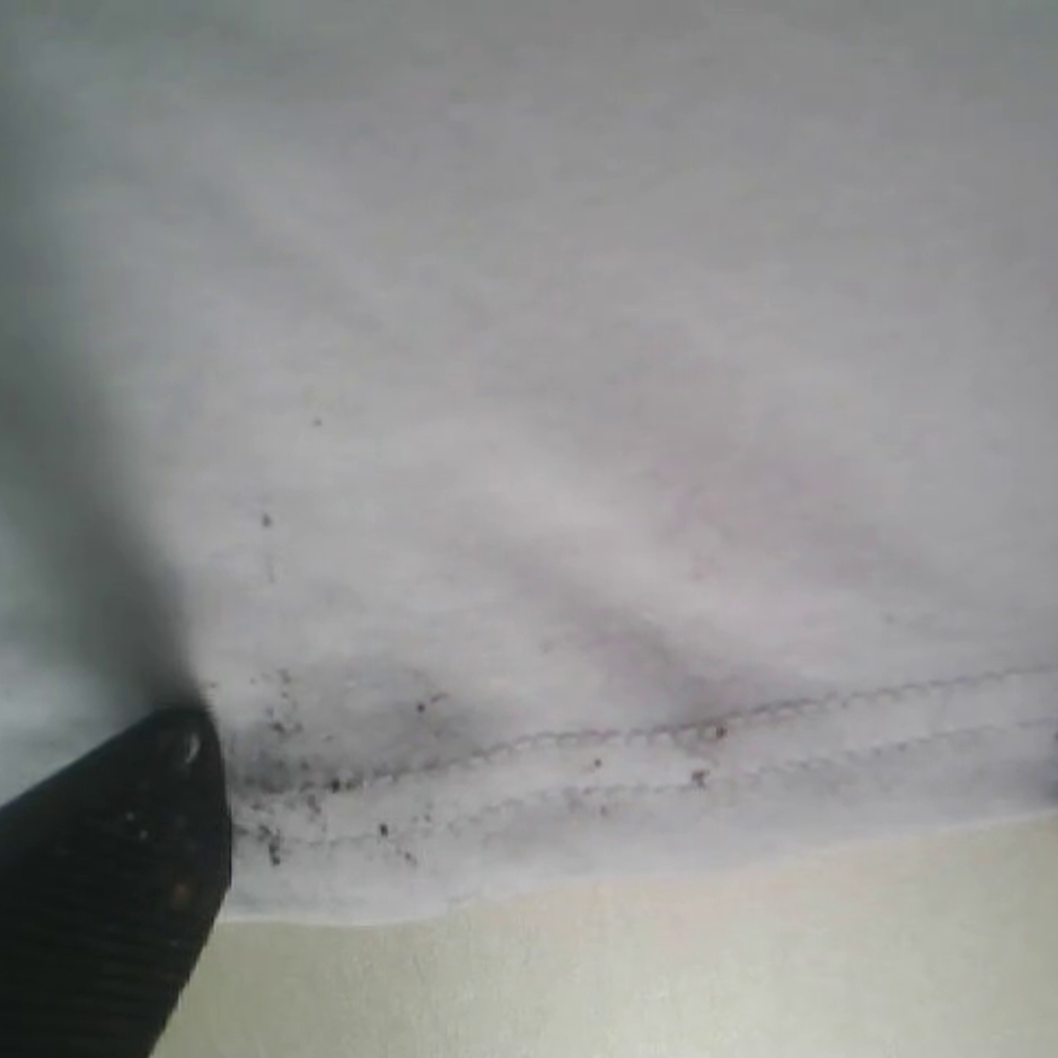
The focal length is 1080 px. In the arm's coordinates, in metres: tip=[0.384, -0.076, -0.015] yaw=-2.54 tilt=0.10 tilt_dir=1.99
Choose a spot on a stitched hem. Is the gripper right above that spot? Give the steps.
Stitched hem: at (679, 761)
Spot straight below the gripper: (667, 784)
Gap right in the picture ≈ 0.001 m
Gap up in the picture ≈ 0.003 m
Picture right, in the arm's axes = (cos(yaw), sin(yaw)) = (cos(-2.54), sin(-2.54)) = (-0.824, -0.566)
Picture up, in the arm's axes = (-sin(yaw), cos(yaw)) = (0.566, -0.824)
Move = gap right × picture right + gap up × picture up = 0.001 × (-0.824, -0.566) + 0.003 × (0.566, -0.824) = (0.001, -0.003) m
Target = tip + move = (0.384, -0.076) + (0.001, -0.003) = (0.385, -0.079) m
Length of the move = √(0.001² + (-0.003)²) = 0.003 m
Lined up (within 0.02 m)? 0.003 < 0.02, so yes
